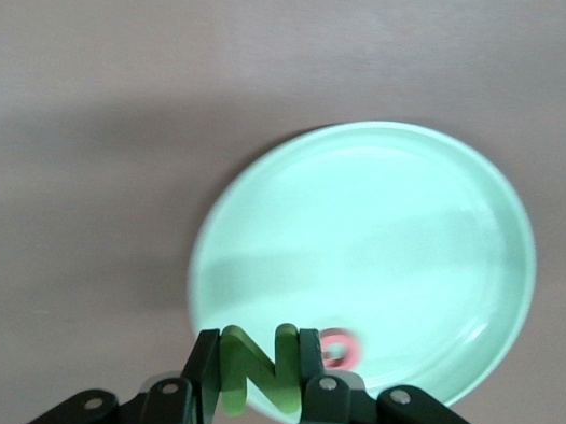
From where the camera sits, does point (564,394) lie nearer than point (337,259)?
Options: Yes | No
No
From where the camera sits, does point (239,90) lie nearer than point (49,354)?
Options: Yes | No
Yes
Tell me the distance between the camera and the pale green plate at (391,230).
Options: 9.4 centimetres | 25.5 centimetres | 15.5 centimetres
25.5 centimetres
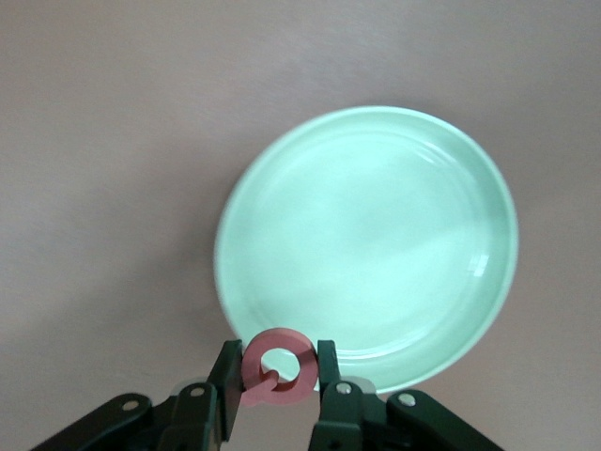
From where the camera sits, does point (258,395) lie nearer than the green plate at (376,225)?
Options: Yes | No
Yes
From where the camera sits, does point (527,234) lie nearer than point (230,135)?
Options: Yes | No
No
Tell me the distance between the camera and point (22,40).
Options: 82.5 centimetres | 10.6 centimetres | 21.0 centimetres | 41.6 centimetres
21.0 centimetres
